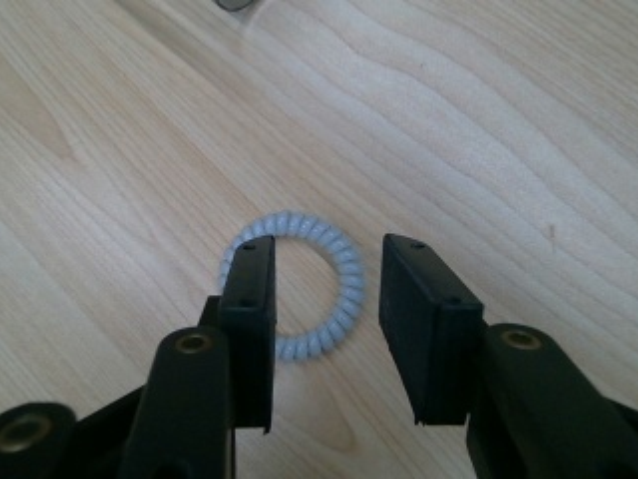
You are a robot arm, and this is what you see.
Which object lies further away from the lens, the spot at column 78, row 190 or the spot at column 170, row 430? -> spot at column 78, row 190
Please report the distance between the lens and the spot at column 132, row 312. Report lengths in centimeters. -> 16.0
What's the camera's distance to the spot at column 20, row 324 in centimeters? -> 16.1
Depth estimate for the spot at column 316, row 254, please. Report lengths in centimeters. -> 15.9
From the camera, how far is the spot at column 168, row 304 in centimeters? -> 16.0
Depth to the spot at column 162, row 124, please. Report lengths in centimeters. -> 16.7
